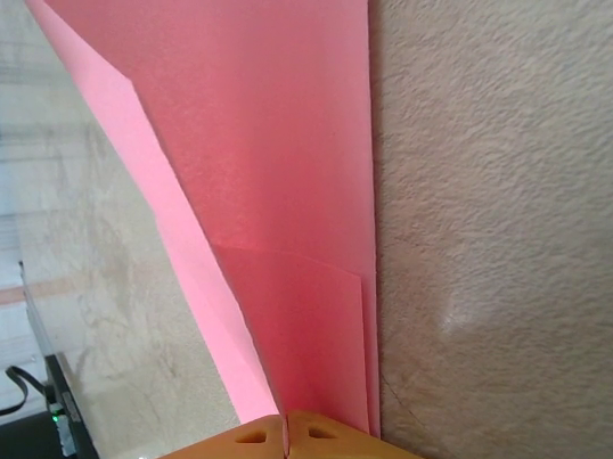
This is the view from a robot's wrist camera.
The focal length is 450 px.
The forward distance from the fingertips along the gripper's axis to the paper @ <252, 90> is 2.8 centimetres.
The lateral and vertical move bringing the gripper in line with the paper @ <252, 90> is 0.8 centimetres to the left and 6.4 centimetres up.
